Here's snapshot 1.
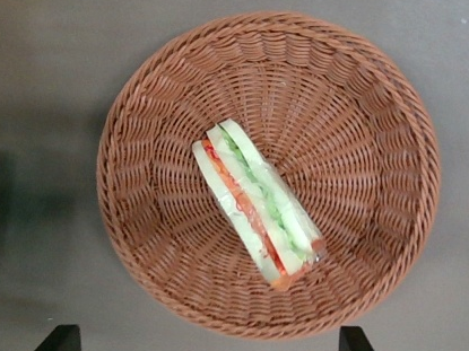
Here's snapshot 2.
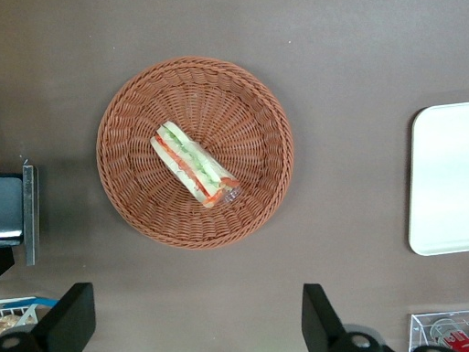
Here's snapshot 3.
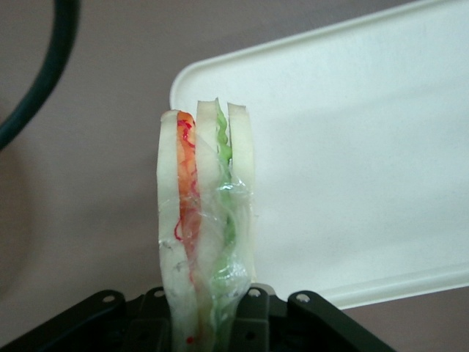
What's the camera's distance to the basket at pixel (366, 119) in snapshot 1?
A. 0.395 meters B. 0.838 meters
A. 0.395 meters

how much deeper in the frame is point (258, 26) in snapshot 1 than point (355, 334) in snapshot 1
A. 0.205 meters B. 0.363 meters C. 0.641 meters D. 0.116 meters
A. 0.205 meters

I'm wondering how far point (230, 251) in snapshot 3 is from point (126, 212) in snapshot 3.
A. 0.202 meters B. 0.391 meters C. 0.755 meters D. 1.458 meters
A. 0.202 meters

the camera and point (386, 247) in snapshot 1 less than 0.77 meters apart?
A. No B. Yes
B. Yes

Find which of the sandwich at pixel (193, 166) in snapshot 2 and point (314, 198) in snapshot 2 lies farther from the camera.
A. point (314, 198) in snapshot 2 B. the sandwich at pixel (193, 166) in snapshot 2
A. point (314, 198) in snapshot 2

